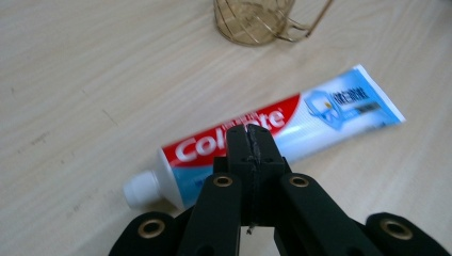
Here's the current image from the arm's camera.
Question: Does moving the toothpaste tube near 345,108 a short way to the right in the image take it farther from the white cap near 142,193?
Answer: yes

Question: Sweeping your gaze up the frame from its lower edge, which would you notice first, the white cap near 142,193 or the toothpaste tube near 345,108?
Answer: the white cap

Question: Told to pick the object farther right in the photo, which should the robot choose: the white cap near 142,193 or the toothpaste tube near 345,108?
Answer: the toothpaste tube

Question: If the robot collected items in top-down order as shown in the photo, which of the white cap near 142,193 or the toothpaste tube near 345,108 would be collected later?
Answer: the white cap

